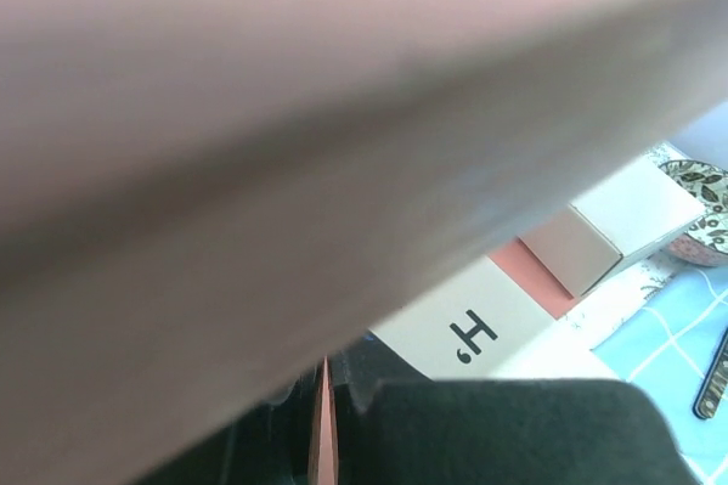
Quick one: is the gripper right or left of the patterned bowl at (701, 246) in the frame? left
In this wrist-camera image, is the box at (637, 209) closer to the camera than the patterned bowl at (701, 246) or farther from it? closer
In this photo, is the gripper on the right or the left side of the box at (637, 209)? left
